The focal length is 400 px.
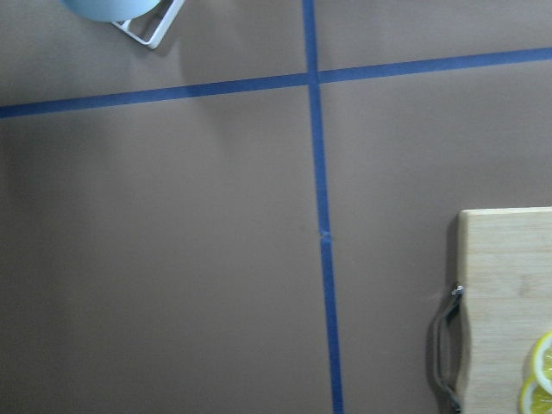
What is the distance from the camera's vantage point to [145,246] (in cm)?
34.0

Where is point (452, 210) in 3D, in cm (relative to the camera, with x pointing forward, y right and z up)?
(32.1, 14.1, -0.1)

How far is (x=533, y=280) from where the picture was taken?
309 mm

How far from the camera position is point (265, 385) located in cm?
34.8

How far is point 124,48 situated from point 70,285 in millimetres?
205

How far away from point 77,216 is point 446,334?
12.77 inches

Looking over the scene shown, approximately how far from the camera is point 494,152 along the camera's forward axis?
1.033 feet

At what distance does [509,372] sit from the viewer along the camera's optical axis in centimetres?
31.7

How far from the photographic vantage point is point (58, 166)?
33.6 cm

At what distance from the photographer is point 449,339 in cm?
33.1

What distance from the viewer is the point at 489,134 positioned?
314 mm

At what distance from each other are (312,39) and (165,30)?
117 millimetres

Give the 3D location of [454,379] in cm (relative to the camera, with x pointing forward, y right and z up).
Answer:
(33.5, 14.9, -14.3)

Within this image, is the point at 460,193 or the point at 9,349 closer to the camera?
the point at 460,193

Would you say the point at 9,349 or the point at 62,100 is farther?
the point at 9,349

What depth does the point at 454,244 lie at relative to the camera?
1.062 feet

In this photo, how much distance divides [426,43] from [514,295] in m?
0.207

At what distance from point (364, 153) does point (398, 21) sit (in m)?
0.103

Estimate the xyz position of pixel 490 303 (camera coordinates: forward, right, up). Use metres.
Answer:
(0.313, 0.167, -0.073)

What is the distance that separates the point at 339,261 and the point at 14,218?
280 mm

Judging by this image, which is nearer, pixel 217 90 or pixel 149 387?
pixel 217 90
